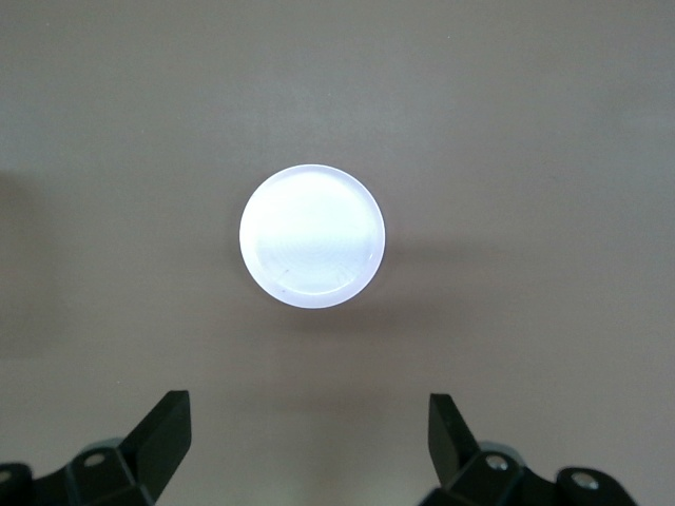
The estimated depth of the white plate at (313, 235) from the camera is 52 cm.
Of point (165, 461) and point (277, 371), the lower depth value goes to point (165, 461).
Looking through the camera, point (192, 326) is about 55 cm away.
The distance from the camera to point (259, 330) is 55 cm.
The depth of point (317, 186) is 51 cm.
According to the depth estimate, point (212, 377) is 57 cm from the camera.
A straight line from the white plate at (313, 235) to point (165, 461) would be 41 cm long.
